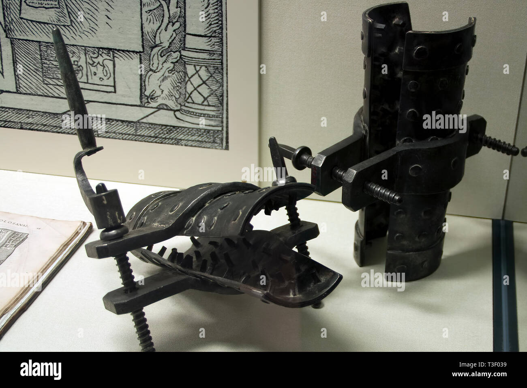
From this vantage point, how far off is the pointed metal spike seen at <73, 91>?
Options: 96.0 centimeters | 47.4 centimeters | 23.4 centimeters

96.0 centimeters

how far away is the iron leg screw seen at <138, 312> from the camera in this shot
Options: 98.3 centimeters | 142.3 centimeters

98.3 centimeters

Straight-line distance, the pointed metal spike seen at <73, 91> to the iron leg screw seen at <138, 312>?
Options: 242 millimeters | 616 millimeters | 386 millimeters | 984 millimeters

242 millimeters

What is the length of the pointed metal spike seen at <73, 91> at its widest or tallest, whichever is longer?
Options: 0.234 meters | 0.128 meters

0.128 meters

